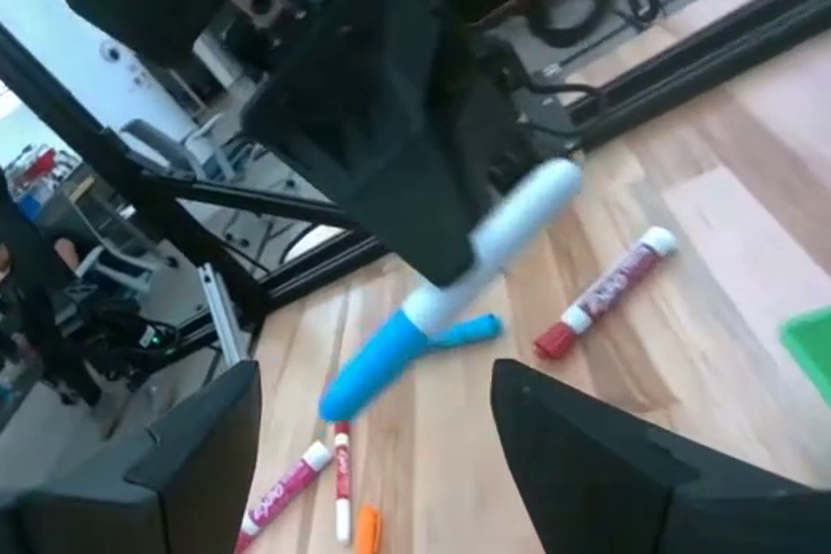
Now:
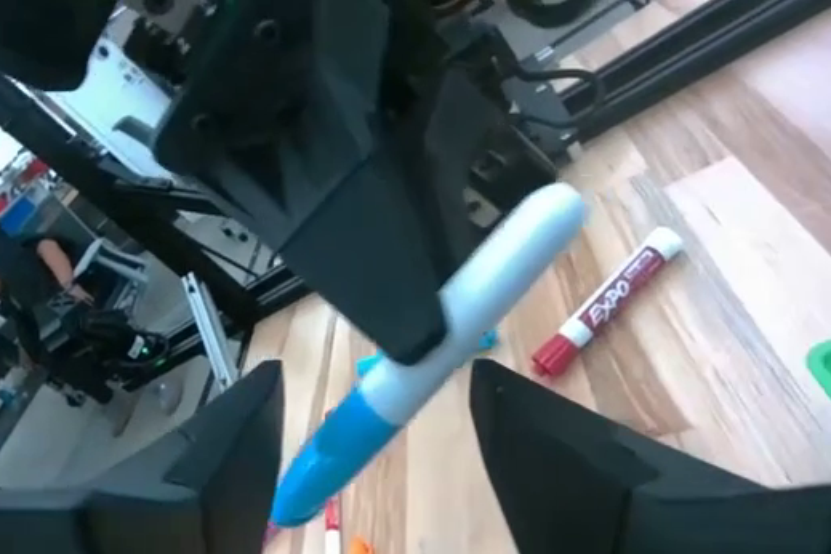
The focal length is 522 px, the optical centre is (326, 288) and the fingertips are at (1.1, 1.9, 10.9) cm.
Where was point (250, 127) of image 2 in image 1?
[321, 109]
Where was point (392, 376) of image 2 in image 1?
[429, 295]
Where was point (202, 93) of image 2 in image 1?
[289, 79]
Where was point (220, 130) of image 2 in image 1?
[296, 111]
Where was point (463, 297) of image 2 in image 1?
[487, 238]
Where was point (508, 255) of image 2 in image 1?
[521, 210]
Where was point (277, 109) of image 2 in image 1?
[345, 97]
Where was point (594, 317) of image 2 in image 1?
[593, 306]
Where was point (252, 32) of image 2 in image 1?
[336, 34]
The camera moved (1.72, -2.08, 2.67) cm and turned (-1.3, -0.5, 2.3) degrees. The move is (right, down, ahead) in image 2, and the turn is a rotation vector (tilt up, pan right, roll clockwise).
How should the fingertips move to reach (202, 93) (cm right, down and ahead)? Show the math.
Same point in image 1: (289, 79)
Lens distortion: small
Without the rotation = (289, 79) rotated by (1.3, 0.5, -2.3) degrees = (285, 67)
Shift in x = 285 - 202 = 83 px
Pixels from centre = 285 - 326 = -41 px
Depth = (focal length * move right - pixels from centre * move ahead) / shift = (522 * 1.72 - (-41) * 2.67) / 83 = (897.84 - (-109.47)) / 83 = 1007.31 / 83 = 12.1 cm
Right of the camera = (x - centre x) * depth / focal length = (202 - 326) * 12.1 / 522 = -2.9 cm
Down from the camera = (y - centre y) * depth / focal length = (93 - 288) * 12.1 / 522 = -4.5 cm
Offset = (right, down, depth) - fingertips = (-2.9, -4.5, 12.1) - (1.1, 1.9, 10.9) = (-4.0, -6.4, 1.2) cm
Is that point where the fingertips would close? no
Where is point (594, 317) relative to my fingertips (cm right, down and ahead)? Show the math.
Same point in image 1: (593, 306)
Lens distortion: small
Without the rotation = (593, 306) rotated by (1.3, 0.5, -2.3) degrees = (599, 283)
Shift in y = 283 - 317 = -34 px
Pixels from centre = 283 - 288 = -5 px
Depth = (focal length * move down - pixels from centre * move ahead) / shift = (522 * (-2.08) - (-5) * 2.67) / (-34) = (-1085.76 - (-13.35)) / (-34) = -1072.41 / (-34) = 31.5 cm
Right of the camera ≈ 16.3 cm
Down from the camera ≈ 1.8 cm
Offset = (right, down, depth) - fingertips = (16.3, 1.8, 31.5) - (1.1, 1.9, 10.9) = (15.2, -0.1, 20.6) cm
Is that point where the fingertips would close? no
